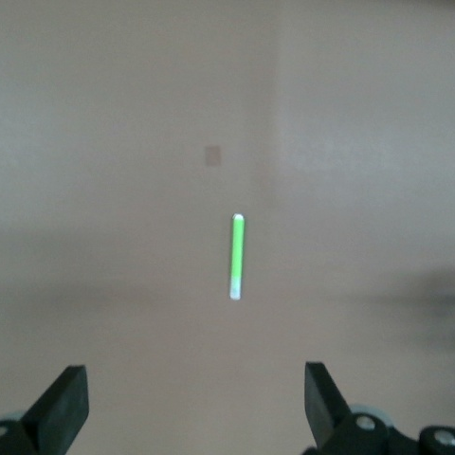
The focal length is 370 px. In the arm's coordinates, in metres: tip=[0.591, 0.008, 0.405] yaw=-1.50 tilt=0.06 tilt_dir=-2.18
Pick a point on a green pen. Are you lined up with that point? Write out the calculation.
Green pen: at (238, 218)
Going straight down, the gripper lands at: (201, 238)
Error right in the image ≈ 0.057 m
Error up in the image ≈ 0.030 m
Image right, in the arm's axes = (cos(yaw), sin(yaw)) = (cos(-1.50), sin(-1.50)) = (0.071, -0.997)
Image up, in the arm's axes = (-sin(yaw), cos(yaw)) = (0.997, 0.071)
Move = error right × image right + error up × image up = 0.057 × (0.071, -0.997) + 0.030 × (0.997, 0.071) = (0.034, -0.055) m
Goal = tip + move = (0.591, 0.008) + (0.034, -0.055) = (0.625, -0.047) m
Length of the move = √(0.034² + (-0.055)²) = 0.065 m
Lined up (within 0.02 m)? 0.065 ≥ 0.02, so no
